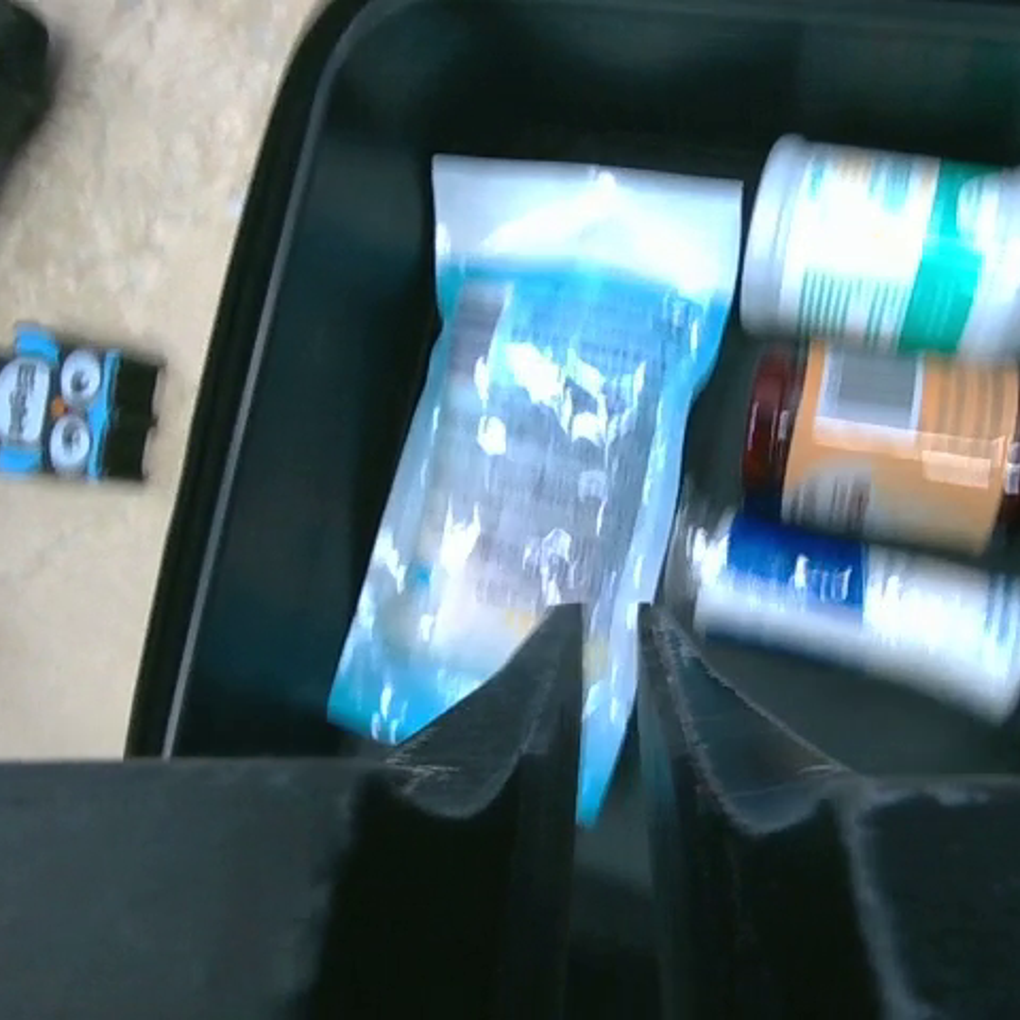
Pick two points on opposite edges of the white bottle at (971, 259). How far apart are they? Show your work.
True span ≈ 4.3 cm
Edge pixels: (959, 355), (983, 167)
Apparent span = √((983 - 959)² + (355 - 167)²) = 190 px
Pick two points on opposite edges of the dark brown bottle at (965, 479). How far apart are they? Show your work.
True span ≈ 4.2 cm
Edge pixels: (959, 546), (977, 366)
Apparent span = √((977 - 959)² + (546 - 366)²) = 181 px
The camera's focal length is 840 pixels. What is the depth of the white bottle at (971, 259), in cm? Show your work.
Depth = focal length × true span / apparent span = 840 × 4.3 / 190 = 19.0 cm
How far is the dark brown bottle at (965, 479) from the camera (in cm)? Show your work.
Depth = focal length × true span / apparent span = 840 × 4.2 / 181 = 19.5 cm
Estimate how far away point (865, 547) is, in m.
0.209
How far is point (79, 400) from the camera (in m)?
0.289
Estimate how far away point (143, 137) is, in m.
0.310
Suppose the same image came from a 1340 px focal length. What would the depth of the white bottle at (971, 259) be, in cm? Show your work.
Depth = focal length × true span / apparent span = 1340 × 4.3 / 190 = 30.3 cm
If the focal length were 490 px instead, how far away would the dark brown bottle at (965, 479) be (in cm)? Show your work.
Depth = focal length × true span / apparent span = 490 × 4.2 / 181 = 11.4 cm
